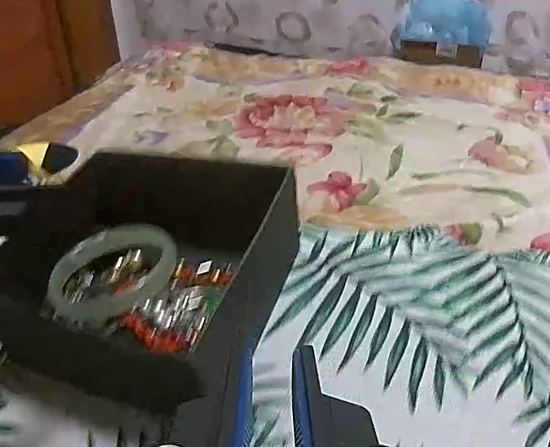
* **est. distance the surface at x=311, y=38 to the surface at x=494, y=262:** 76.6 inches
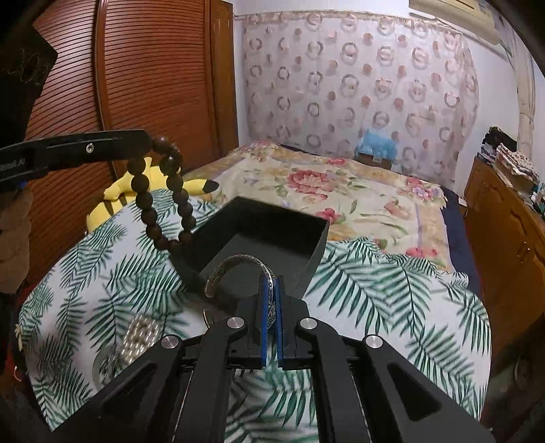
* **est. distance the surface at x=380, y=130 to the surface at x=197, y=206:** 72.9 inches
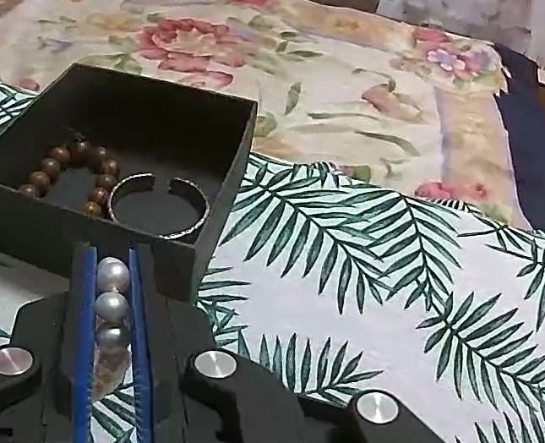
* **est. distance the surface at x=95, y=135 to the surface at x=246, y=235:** 5.0 inches
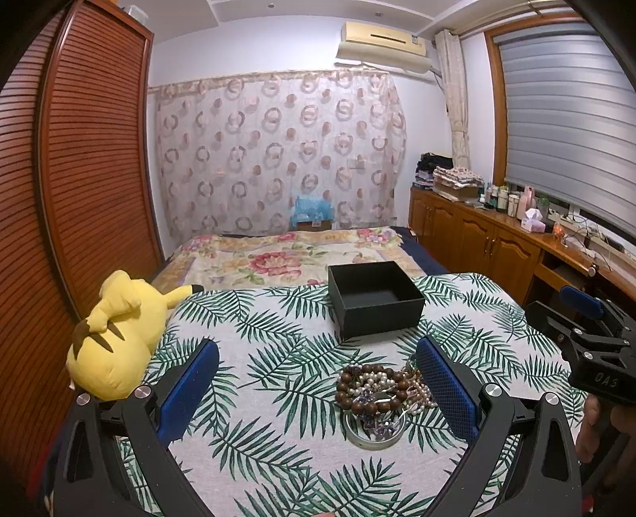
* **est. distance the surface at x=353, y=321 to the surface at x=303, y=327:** 3.3 inches
